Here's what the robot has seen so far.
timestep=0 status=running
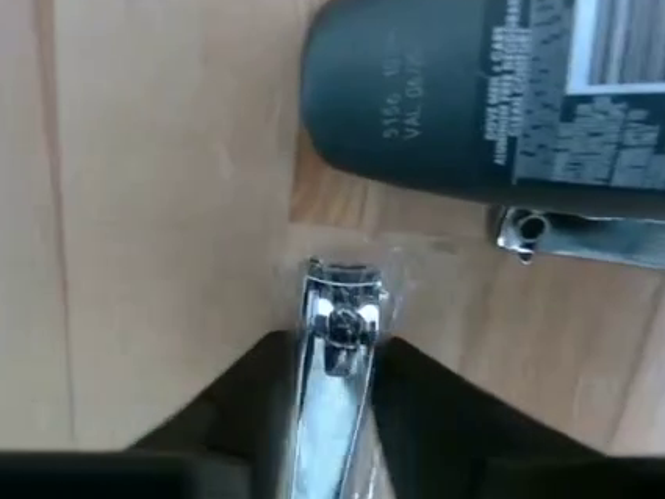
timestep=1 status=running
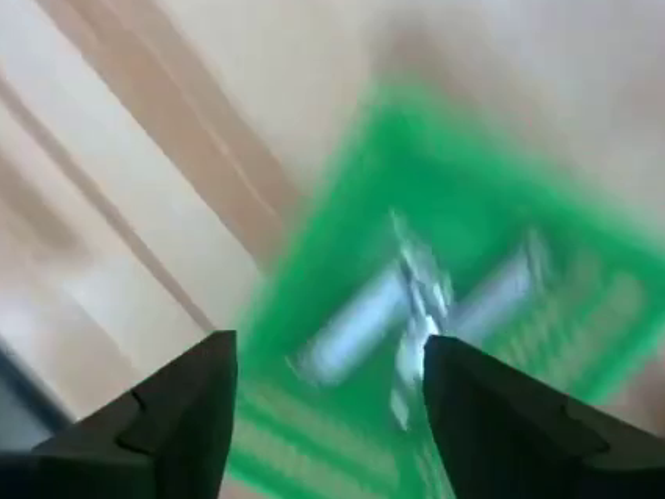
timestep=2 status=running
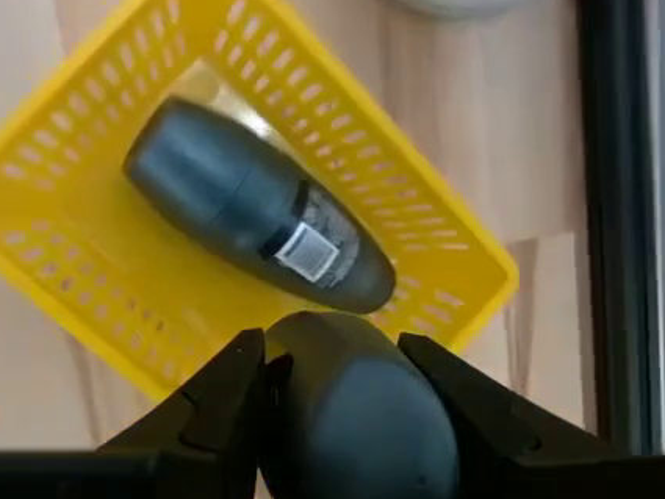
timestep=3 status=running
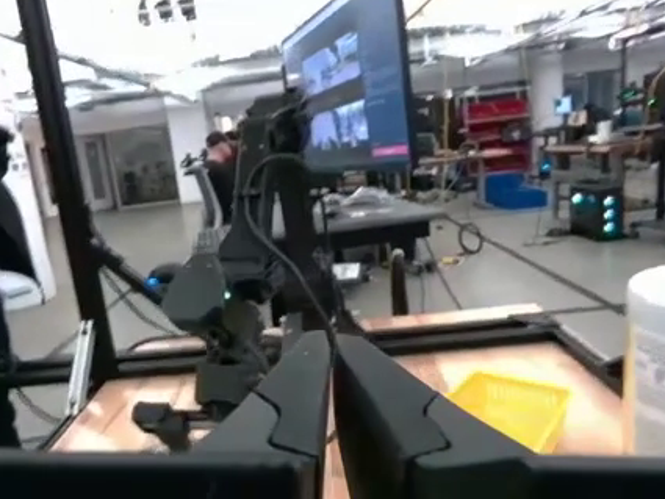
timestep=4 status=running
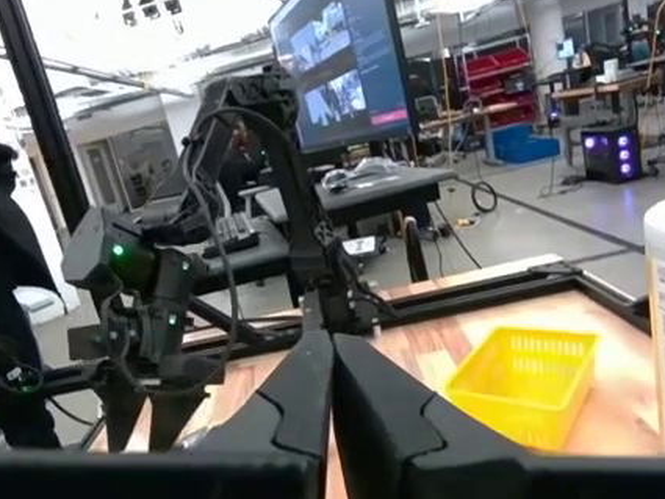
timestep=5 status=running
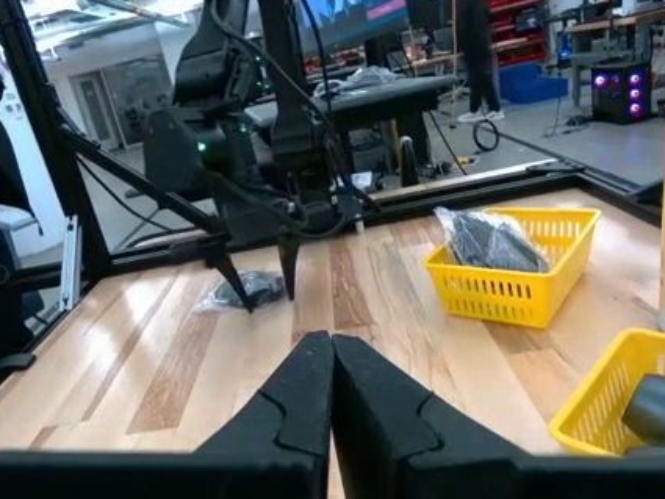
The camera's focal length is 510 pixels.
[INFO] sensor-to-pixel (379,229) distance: 75.6 centimetres.
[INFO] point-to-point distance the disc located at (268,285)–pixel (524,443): 35.9 centimetres.
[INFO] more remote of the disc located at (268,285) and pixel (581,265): The disc located at (268,285).
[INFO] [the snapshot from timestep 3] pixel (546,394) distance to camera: 58.2 centimetres.
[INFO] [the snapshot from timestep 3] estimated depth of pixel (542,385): 58.6 centimetres.
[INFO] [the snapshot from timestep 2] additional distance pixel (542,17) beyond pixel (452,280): 5.3 centimetres.
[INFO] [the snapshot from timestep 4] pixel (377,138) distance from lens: 121.0 centimetres.
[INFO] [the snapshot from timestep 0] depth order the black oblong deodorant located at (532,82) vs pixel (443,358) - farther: Pixel (443,358).
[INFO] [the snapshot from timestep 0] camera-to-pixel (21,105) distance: 8.7 centimetres.
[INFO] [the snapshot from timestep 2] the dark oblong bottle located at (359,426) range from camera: 6.6 centimetres.
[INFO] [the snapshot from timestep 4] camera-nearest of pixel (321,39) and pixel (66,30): Pixel (321,39).
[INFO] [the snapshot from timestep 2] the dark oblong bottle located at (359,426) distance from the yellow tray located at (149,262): 15.4 centimetres.
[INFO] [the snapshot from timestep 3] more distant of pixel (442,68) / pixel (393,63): Pixel (442,68).
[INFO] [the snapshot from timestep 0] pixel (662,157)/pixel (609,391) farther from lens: Pixel (609,391).
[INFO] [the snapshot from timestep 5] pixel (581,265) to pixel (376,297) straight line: 19.4 centimetres.
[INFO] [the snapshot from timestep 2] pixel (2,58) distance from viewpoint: 17.8 centimetres.
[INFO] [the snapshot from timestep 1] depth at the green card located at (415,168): 21.3 centimetres.
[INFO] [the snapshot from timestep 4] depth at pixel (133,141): 489.5 centimetres.
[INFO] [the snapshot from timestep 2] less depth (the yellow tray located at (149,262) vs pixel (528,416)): Pixel (528,416).
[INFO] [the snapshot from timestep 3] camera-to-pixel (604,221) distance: 514.2 centimetres.
